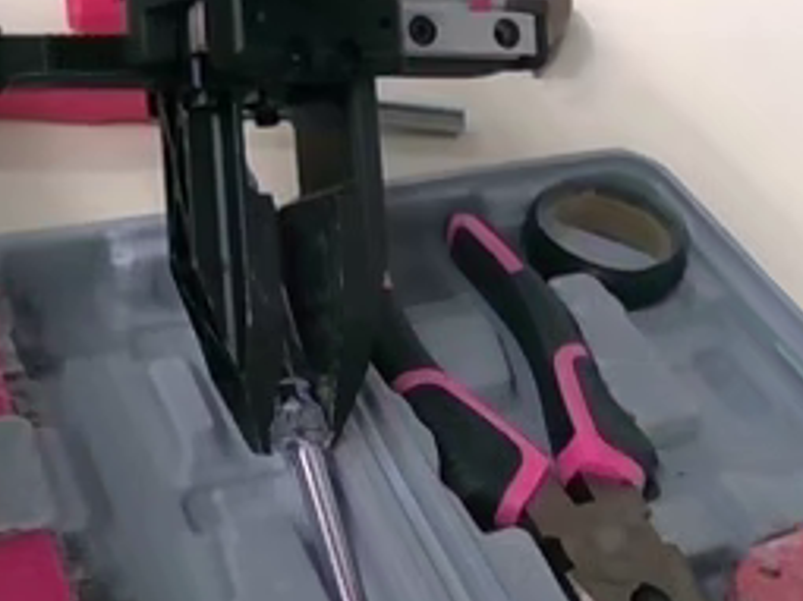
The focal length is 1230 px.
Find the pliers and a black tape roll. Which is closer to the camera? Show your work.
Pliers: pixel (580, 492), depth ≈ 26.7 cm
Black tape roll: pixel (615, 231), depth ≈ 33.8 cm
Comparison: 26.7 < 33.8
Answer: pliers
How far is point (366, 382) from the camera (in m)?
0.273
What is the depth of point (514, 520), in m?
0.258
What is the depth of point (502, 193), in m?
0.337
